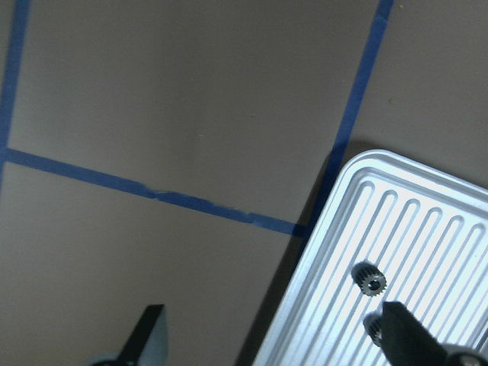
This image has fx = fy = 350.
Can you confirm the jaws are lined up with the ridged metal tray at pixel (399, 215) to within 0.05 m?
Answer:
No
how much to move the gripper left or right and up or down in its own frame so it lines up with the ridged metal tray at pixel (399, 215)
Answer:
Right 10.7 cm, then up 2.1 cm
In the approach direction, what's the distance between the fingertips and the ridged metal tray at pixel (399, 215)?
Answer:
Approx. 12.0 cm
